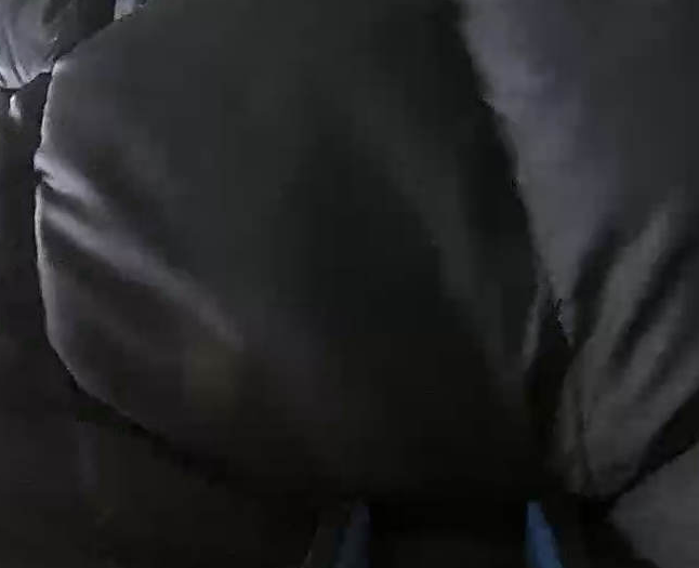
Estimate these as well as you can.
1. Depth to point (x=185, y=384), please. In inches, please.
Somewhere near 4.4 in.
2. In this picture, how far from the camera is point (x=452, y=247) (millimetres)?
About 104 mm from the camera.
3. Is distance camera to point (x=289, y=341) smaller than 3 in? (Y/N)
N.
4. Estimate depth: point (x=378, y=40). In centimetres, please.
I'd say 11.6 cm.
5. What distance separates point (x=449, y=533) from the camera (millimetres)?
Maybe 107 mm.
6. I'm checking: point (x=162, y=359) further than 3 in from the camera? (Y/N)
Y.
